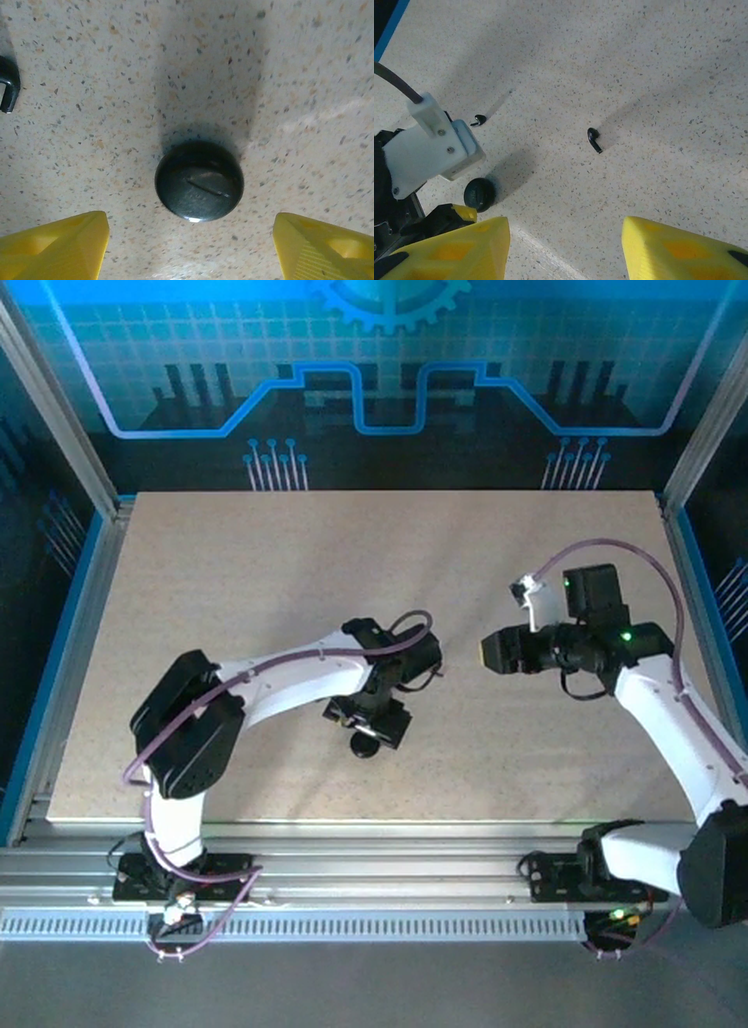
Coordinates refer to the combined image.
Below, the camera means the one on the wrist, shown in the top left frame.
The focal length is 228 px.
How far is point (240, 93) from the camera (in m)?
0.115
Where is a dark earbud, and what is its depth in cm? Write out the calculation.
Location: (7, 85)
Edges: (10, 59), (10, 113)
Size in pixels = 113 − 59 = 54 px
Actual size ≈ 3.0 cm
Depth = focal length × actual size / size in pixels = 228 × 3.0 / 54 = 12.7 cm
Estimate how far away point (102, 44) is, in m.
0.111
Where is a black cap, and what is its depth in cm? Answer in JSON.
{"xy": [199, 180], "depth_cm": 11.7}
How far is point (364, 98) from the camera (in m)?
0.109
